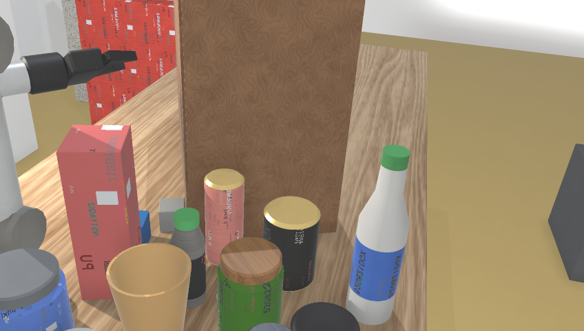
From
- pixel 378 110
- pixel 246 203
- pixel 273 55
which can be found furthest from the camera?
pixel 378 110

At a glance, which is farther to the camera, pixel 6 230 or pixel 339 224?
pixel 339 224

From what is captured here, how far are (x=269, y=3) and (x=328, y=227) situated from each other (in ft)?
1.176

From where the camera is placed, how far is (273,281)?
0.536m

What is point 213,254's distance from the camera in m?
0.719

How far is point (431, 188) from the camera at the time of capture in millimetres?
2389

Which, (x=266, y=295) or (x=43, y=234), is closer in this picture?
(x=266, y=295)

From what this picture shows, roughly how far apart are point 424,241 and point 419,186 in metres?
0.171

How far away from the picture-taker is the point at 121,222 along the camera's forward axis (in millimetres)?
607

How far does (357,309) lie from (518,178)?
7.023 feet

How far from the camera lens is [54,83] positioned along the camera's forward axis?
70.5 centimetres

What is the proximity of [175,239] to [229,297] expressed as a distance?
118 mm

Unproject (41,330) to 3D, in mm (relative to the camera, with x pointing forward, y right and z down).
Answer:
(480, -232, 153)

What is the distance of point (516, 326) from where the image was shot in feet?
5.430

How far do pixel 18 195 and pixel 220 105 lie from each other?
257 mm

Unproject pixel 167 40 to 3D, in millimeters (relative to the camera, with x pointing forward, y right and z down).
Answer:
(2424, -586, -586)

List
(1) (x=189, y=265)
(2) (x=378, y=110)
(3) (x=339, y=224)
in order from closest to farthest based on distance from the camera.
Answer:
(1) (x=189, y=265), (3) (x=339, y=224), (2) (x=378, y=110)

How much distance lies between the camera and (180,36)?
2.059 feet

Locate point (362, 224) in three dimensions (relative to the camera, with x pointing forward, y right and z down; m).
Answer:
(0.600, 0.082, 0.068)

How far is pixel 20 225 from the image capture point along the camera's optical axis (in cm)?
56.6

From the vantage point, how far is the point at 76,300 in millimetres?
657

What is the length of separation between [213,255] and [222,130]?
0.174 m
